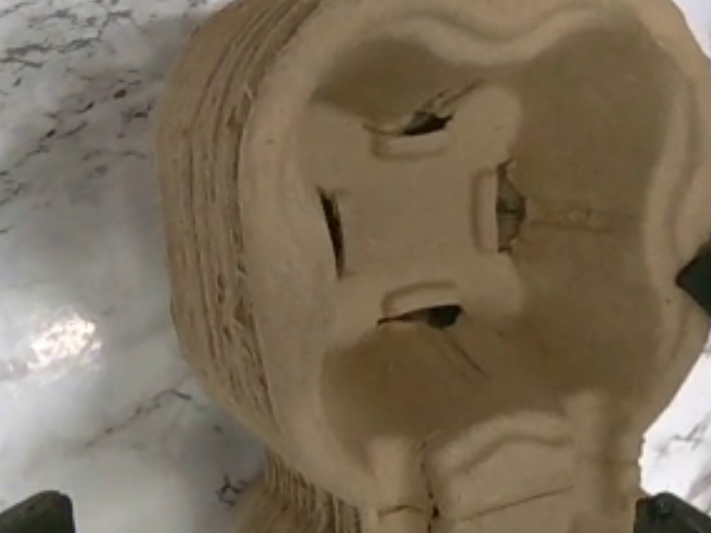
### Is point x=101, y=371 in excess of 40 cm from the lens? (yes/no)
No.

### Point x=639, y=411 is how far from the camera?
22.3 cm.

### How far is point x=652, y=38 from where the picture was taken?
19.8 cm.

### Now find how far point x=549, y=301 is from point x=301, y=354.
8.5 cm.

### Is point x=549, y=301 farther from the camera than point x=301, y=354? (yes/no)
Yes.

